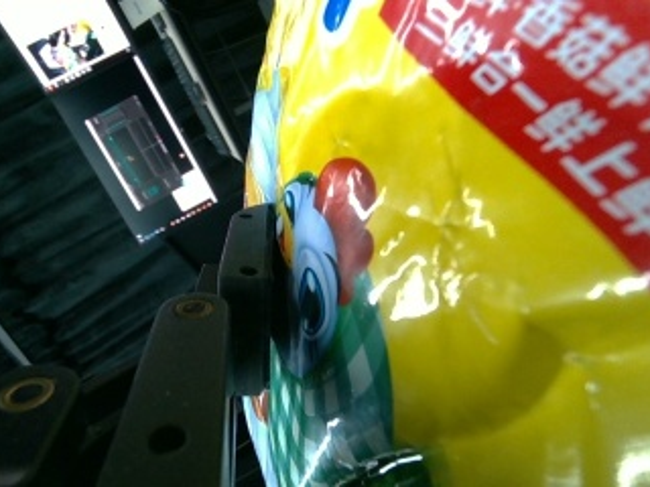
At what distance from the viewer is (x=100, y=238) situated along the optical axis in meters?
2.08

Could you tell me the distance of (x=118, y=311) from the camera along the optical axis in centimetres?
218.2

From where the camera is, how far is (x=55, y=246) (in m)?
2.04

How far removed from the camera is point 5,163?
6.256 ft

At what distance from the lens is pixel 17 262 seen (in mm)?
2014

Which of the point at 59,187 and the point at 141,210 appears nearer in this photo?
the point at 141,210

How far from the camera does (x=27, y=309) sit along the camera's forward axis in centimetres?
207.1

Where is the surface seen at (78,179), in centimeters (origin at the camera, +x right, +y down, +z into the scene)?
(-117.0, -30.4, 199.4)

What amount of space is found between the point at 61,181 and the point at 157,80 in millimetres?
761

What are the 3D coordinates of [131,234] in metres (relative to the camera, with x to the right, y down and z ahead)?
(-0.961, -0.045, 2.110)

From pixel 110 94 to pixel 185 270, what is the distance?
0.94 m

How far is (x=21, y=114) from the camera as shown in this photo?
74.05 inches

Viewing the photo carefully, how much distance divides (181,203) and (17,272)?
1012 millimetres

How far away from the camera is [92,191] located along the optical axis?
6.629 ft

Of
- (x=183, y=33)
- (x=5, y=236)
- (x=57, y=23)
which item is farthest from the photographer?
(x=5, y=236)

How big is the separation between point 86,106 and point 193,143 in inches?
16.75

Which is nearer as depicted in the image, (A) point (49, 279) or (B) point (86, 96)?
(B) point (86, 96)

